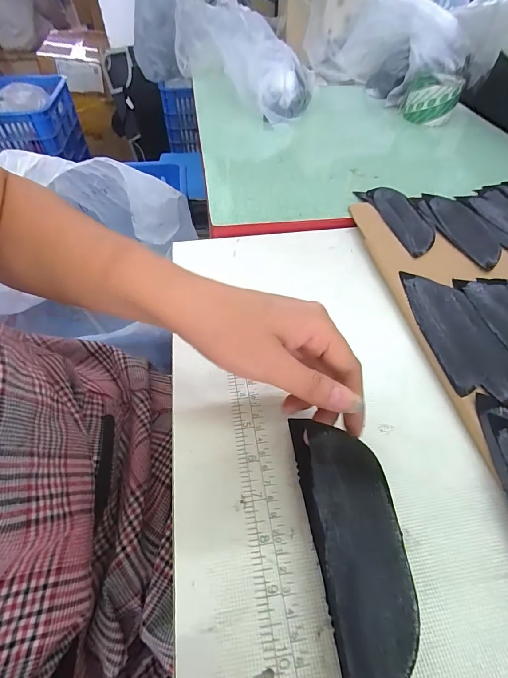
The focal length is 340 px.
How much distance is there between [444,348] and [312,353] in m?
0.151

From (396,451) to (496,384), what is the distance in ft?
0.320

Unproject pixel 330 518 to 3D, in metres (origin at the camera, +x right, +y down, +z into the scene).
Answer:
(0.044, 0.104, 0.199)

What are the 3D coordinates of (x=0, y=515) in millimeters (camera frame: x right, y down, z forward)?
(-132, 92, 178)

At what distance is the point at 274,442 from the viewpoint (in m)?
0.252

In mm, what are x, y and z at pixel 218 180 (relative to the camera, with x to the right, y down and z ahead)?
(-102, -454, 970)

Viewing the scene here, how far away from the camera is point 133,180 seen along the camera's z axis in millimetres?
613

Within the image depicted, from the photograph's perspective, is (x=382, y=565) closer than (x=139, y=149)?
Yes

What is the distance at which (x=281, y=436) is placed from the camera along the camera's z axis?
0.254 meters

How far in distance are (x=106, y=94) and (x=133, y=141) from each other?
0.700 feet

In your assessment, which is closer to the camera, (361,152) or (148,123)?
(361,152)

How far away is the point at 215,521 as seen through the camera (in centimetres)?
21.9

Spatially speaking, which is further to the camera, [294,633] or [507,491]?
[507,491]

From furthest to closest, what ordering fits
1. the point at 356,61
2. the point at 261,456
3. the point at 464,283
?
the point at 356,61, the point at 464,283, the point at 261,456

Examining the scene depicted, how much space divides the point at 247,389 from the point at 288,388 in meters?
0.088

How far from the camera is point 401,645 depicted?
0.164 m

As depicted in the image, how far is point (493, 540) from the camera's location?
0.215 meters

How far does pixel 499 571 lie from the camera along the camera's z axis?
0.672ft

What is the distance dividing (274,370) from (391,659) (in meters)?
0.145

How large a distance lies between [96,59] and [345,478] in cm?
201.3

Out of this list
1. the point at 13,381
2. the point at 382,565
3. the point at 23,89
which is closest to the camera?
the point at 382,565

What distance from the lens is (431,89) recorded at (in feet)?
1.847

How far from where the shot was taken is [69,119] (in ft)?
4.177
